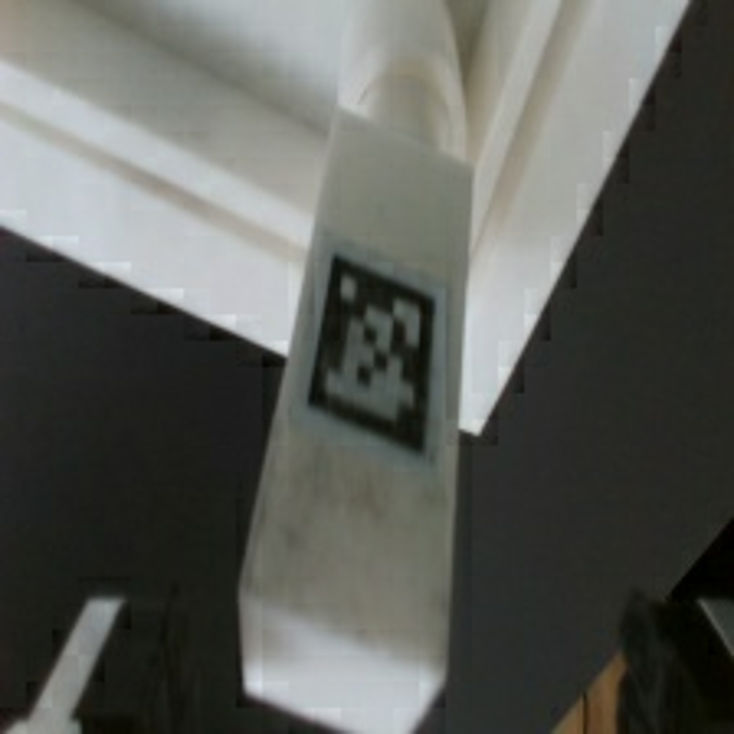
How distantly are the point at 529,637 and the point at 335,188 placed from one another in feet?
0.723

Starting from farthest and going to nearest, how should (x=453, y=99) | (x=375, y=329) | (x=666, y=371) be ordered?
(x=666, y=371), (x=453, y=99), (x=375, y=329)

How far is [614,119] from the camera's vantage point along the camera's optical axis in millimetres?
128

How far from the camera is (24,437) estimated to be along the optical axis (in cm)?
21.1

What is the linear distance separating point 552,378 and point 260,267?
0.389 ft

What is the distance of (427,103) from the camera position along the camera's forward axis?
0.118 m

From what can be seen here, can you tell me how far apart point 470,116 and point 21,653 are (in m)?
0.284

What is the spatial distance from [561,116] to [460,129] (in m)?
0.028

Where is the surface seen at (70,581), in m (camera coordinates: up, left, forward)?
(-0.060, 0.147, 0.252)

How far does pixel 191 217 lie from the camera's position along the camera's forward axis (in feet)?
0.447

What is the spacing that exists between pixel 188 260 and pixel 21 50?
0.046m

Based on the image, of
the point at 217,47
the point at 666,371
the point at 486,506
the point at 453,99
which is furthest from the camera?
the point at 486,506

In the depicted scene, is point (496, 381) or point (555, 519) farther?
point (555, 519)

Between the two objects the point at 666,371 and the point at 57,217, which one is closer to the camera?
the point at 57,217

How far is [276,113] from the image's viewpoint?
0.490 feet

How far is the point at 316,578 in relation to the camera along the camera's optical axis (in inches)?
2.92

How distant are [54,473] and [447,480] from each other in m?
0.202

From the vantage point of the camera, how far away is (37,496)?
227 mm

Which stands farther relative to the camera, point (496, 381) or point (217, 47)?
point (496, 381)

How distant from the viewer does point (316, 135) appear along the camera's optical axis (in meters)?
0.151

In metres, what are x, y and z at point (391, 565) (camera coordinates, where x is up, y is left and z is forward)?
(-0.017, -0.003, 0.077)

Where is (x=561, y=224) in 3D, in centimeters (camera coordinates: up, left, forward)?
(2.1, -5.2, 14.1)

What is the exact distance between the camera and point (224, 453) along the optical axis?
216 millimetres
